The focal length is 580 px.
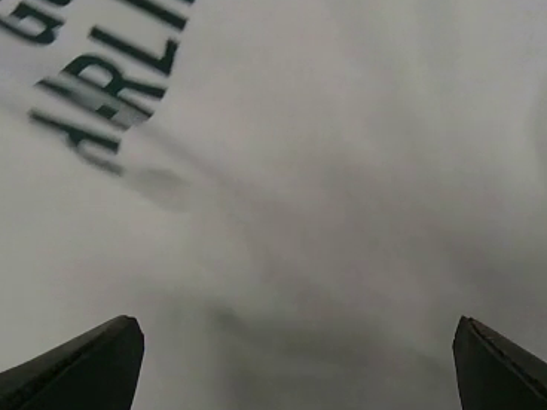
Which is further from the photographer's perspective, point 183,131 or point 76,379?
point 183,131

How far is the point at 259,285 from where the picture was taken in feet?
0.637

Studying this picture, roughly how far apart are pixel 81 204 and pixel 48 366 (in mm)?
103

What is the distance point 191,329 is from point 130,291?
0.025m

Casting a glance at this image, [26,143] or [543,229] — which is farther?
[26,143]

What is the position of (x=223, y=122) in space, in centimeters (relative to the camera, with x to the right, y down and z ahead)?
(-1.5, -2.5, 18.9)

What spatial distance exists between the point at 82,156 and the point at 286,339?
0.299ft

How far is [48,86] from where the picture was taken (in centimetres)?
20.0

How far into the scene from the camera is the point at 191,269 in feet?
0.651

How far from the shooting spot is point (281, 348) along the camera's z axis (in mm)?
196

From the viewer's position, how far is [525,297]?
6.95 inches

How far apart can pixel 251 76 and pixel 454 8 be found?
0.063 metres

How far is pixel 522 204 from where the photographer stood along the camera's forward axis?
0.173 metres

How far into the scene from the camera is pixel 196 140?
0.628 feet

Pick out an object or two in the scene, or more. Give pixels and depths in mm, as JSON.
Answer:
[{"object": "lettering", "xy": [100, 37], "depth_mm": 193}]

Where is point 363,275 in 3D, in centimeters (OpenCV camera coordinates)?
(2.9, 2.3, 18.6)

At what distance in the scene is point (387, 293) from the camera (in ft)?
0.608

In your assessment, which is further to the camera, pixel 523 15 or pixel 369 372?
pixel 369 372
